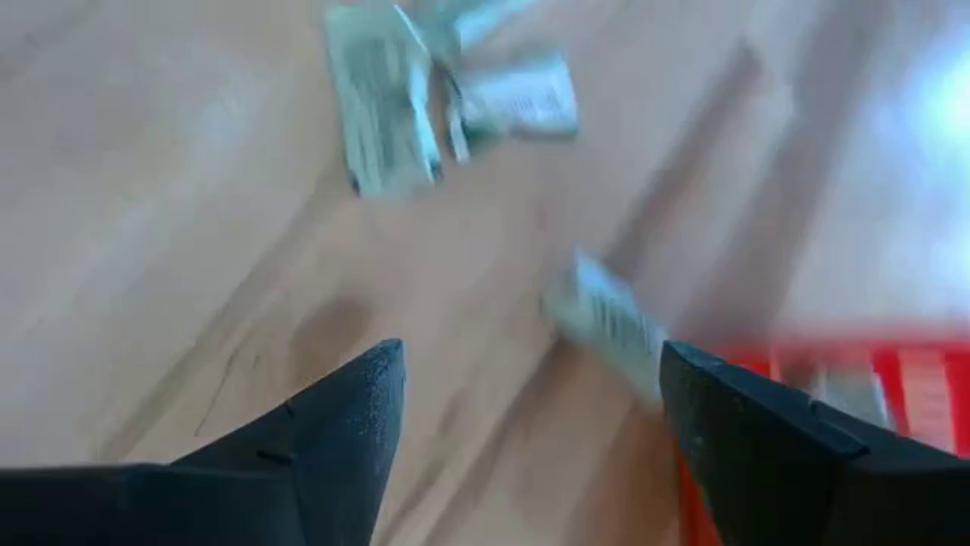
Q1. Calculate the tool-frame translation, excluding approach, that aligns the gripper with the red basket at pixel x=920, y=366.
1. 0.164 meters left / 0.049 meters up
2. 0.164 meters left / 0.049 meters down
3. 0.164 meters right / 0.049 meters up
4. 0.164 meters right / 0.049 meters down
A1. 4

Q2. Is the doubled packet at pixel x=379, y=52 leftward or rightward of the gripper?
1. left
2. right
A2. 1

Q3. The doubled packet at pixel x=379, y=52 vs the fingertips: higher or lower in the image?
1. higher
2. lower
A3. 1

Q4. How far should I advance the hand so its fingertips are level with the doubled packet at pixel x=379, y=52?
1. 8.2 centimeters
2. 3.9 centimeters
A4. 1

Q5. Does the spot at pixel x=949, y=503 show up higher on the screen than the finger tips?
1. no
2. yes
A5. 1

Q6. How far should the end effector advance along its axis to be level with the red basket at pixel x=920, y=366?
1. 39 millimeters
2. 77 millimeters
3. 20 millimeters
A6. 2

